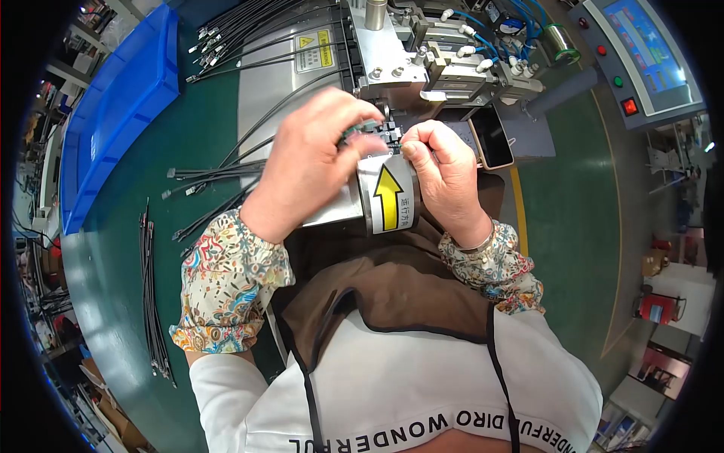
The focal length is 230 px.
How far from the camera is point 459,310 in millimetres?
207

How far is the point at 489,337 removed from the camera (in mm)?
171

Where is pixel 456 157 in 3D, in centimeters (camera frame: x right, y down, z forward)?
(7.6, -5.5, 18.5)

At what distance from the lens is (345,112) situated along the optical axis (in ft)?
0.510

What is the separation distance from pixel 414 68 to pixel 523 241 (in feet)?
4.412

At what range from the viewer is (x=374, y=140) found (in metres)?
0.184

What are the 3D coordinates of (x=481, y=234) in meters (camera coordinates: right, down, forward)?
(0.120, 0.015, 0.226)

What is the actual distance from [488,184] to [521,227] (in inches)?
34.59

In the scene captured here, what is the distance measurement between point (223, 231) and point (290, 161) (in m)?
0.084

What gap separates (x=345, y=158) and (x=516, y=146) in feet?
1.426

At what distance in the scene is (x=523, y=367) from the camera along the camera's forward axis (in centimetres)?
13.6

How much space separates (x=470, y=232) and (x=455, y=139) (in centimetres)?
9.4

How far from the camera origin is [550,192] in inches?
44.79

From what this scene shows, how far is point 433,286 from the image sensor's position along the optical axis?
253mm

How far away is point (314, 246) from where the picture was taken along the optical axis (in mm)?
537

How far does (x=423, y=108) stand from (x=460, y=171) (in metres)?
0.118

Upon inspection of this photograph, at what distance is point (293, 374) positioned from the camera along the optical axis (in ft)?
0.531

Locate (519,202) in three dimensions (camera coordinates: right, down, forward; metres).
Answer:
(0.894, -0.108, 1.165)
